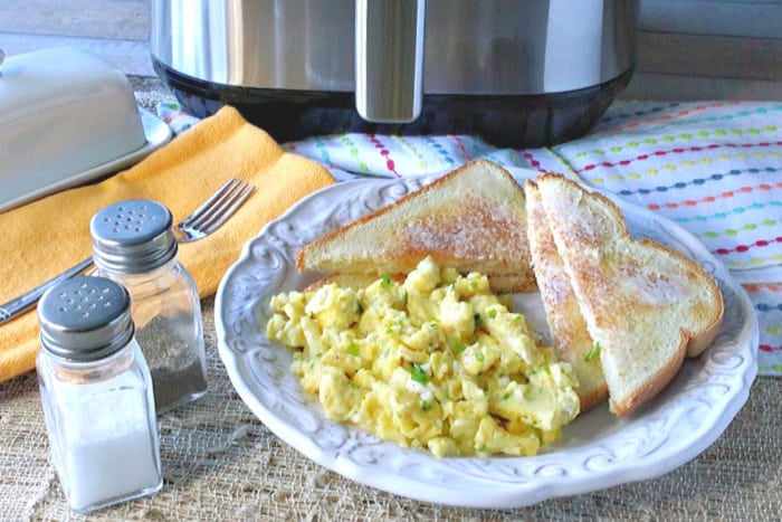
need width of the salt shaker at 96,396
roughly 4.8 centimeters
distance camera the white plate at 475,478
Close to 62.5 centimeters.
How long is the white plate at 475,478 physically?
It comes to about 23.8 centimeters.
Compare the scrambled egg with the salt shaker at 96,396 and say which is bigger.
Larger one: the scrambled egg.
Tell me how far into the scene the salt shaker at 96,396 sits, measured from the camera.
That's 63.5 centimeters.
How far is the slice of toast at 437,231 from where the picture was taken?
Looks like 77.6 centimeters.
